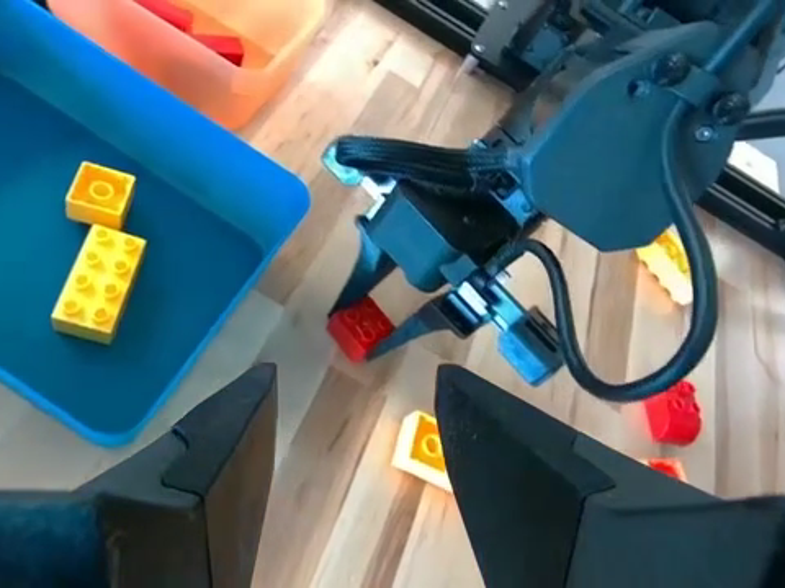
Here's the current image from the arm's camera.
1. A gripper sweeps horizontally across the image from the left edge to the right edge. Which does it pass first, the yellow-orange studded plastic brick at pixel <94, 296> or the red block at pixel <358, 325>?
The yellow-orange studded plastic brick
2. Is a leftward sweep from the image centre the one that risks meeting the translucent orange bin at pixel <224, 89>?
Yes
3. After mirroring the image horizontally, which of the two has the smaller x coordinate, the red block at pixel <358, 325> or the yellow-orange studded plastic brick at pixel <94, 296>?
The red block
